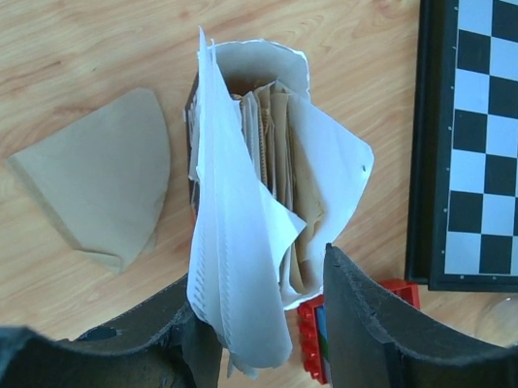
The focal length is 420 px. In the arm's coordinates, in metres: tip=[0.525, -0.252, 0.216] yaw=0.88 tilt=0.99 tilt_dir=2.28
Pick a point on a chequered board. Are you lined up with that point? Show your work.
Chequered board: pixel (508, 210)
Spot straight below the gripper: (216, 242)
Gap right in the image: about 0.259 m
Gap up in the image: about 0.032 m
Image right, in the arm's axes = (cos(yaw), sin(yaw)) = (cos(0.88), sin(0.88)) = (0.637, 0.771)
Image up, in the arm's axes = (-sin(yaw), cos(yaw)) = (-0.771, 0.637)
Move = gap right * image right + gap up * image up = 0.259 * (0.637, 0.771) + 0.032 * (-0.771, 0.637) = (0.140, 0.220) m
Target = tip + move = (0.525, -0.252) + (0.140, 0.220) = (0.665, -0.032) m
Length of the move = sqrt(0.140^2 + 0.220^2) = 0.261 m
Lined up (within 0.02 m)? 0.261 >= 0.02, so no
